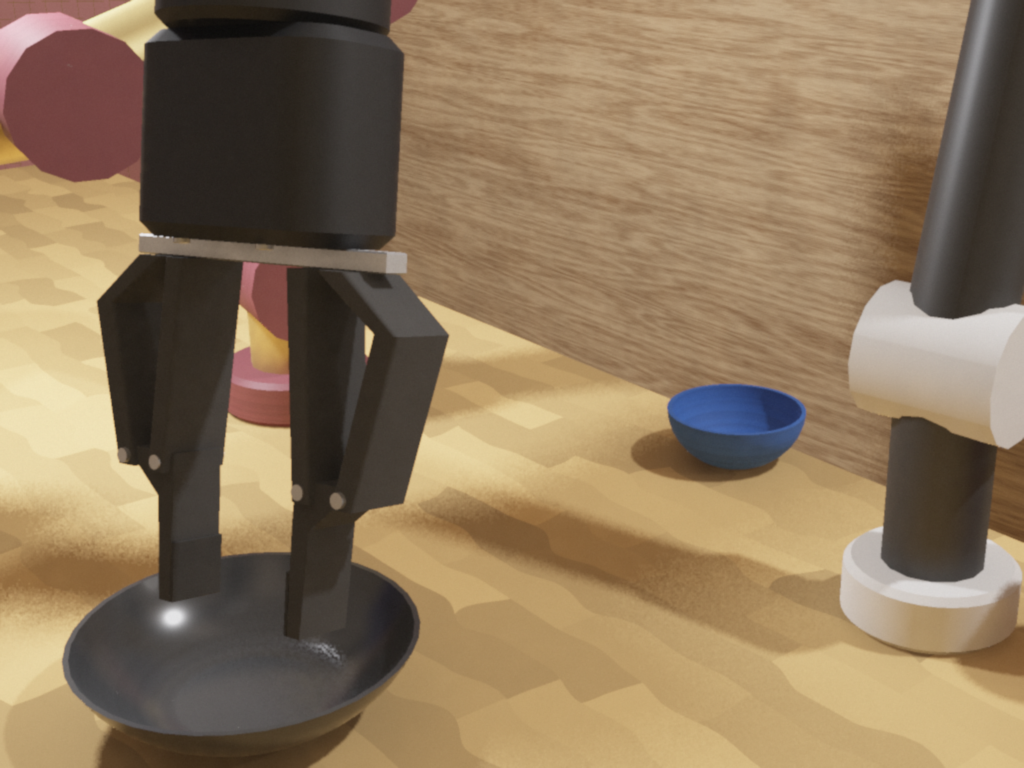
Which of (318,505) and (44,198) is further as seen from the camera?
(44,198)

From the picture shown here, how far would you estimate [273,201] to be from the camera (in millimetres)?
390

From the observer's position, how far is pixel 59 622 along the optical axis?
2.720ft

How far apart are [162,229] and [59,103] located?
44.6 centimetres

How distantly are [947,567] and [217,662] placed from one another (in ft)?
1.302

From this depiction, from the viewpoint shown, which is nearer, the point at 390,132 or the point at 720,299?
the point at 390,132

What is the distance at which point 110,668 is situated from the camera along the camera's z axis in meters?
0.743

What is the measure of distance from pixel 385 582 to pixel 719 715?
0.191m

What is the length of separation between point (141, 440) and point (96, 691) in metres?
0.313

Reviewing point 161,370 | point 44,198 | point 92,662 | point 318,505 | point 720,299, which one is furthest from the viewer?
point 44,198

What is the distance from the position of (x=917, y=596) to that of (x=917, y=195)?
2.182 feet

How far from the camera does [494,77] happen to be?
182.8cm

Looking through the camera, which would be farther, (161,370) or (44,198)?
(44,198)

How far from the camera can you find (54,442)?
1.079 m

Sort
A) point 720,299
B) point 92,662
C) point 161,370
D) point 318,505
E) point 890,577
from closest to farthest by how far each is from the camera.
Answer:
1. point 318,505
2. point 161,370
3. point 92,662
4. point 890,577
5. point 720,299

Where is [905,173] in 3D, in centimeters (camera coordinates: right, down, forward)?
(36.8, -19.7, 135.2)

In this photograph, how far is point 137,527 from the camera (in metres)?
0.942

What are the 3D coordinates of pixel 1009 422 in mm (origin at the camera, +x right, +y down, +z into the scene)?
(255, 20, 742)

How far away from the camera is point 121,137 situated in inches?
33.20

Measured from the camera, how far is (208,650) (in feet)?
2.577

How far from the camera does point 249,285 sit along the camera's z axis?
105.7 centimetres

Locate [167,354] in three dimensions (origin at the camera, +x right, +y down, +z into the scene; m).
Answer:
(-0.103, -0.009, 0.432)

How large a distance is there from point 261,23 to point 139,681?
454mm
